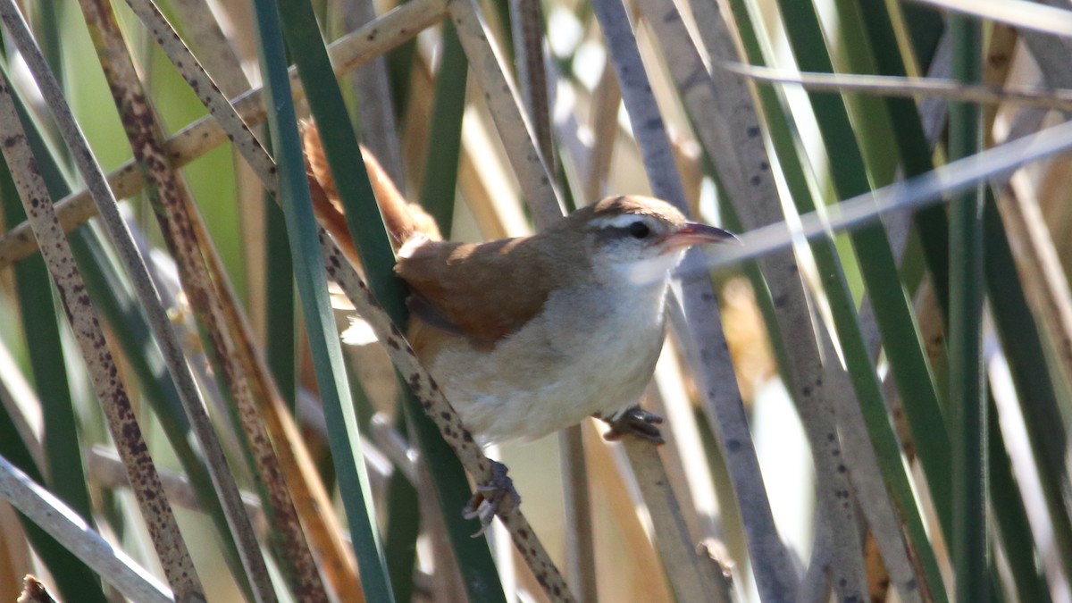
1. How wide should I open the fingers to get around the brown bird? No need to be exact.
around 59 millimeters
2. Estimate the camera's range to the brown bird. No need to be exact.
around 376 millimeters
